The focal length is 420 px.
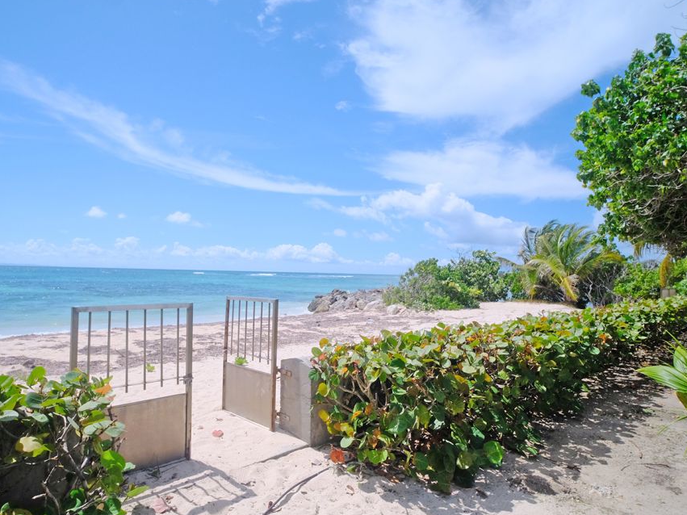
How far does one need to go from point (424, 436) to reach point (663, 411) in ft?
13.2

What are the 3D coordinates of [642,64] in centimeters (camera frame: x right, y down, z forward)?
(489, -317, 741)

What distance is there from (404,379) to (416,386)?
114mm

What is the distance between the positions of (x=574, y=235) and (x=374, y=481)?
2091cm

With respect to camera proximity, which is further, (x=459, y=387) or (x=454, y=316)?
(x=454, y=316)

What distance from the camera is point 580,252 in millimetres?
21110

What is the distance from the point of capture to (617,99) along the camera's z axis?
295 inches

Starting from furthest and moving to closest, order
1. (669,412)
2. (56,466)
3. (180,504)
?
(669,412) → (180,504) → (56,466)

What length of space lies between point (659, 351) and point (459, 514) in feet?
26.7

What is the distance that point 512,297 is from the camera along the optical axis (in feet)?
78.1

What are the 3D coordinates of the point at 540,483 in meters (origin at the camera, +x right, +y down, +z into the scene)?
(1.65, 1.93, 3.69)

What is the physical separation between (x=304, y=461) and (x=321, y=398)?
24.5 inches

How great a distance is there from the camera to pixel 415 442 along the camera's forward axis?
376 cm

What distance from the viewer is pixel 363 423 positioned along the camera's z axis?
150 inches

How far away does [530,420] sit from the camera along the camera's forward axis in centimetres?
513

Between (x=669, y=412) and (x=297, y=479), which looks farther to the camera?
(x=669, y=412)

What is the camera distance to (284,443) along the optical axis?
4.30 meters

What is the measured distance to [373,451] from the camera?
11.5 ft

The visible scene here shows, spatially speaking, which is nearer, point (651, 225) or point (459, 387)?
point (459, 387)

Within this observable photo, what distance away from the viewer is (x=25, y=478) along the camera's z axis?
197cm

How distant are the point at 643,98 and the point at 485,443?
628cm

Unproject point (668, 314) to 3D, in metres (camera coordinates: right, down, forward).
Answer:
(6.86, 1.23, 9.48)

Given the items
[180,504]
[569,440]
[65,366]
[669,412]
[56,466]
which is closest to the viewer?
[56,466]
